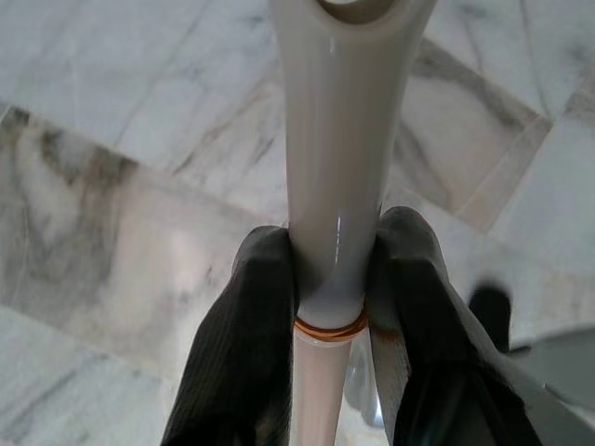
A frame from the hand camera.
For this image, is the camera closer to the pale broom handle seen at (339,139) or not, when compared with the point at (239,172)? Yes or no? Yes
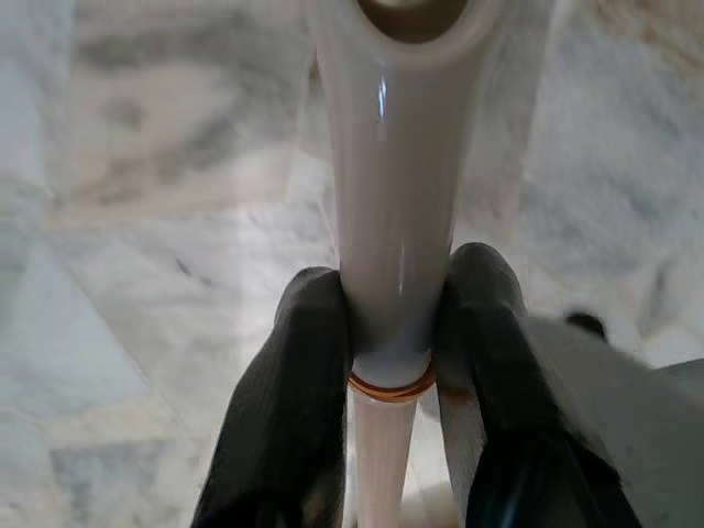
For this image, is the camera closer to the glossy white handle seen at (386,164) or not, when compared with the point at (160,404)? Yes or no? Yes
